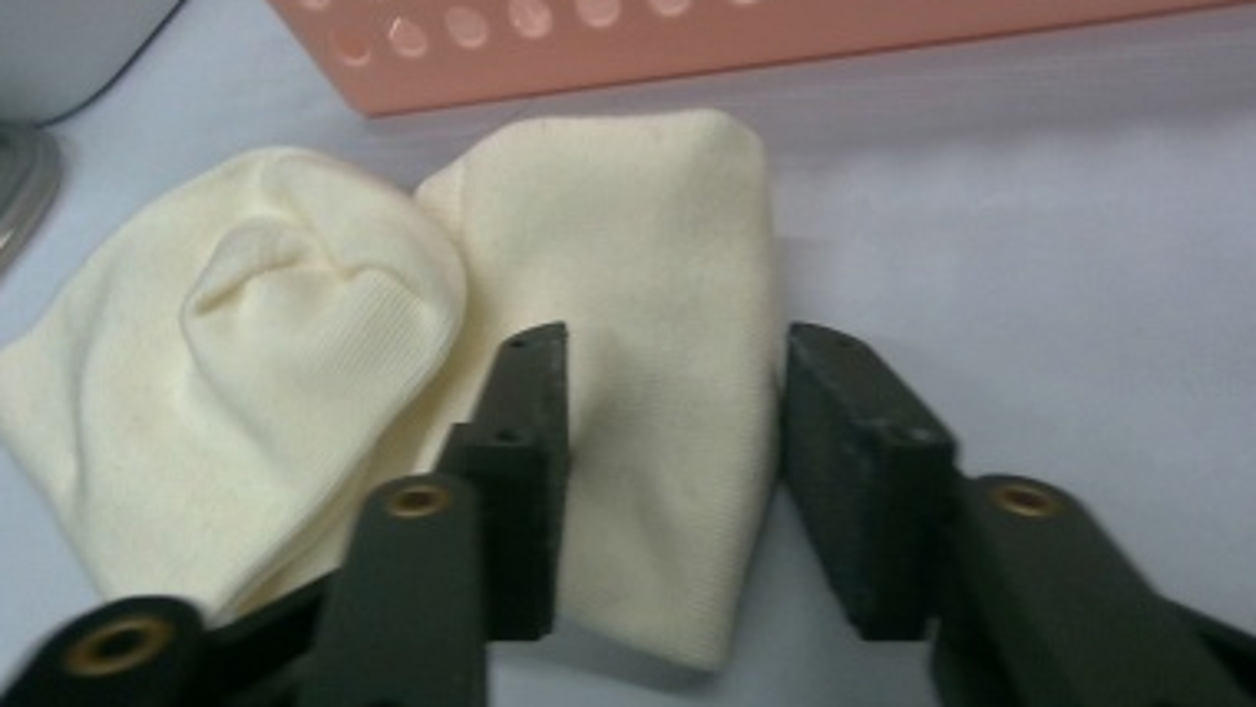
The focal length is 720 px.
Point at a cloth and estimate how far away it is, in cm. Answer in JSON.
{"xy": [233, 348], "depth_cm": 10.4}
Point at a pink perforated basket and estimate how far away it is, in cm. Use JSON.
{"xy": [434, 28], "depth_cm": 15.5}
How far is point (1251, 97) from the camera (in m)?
0.121
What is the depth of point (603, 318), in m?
0.100
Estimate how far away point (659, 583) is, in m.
0.086
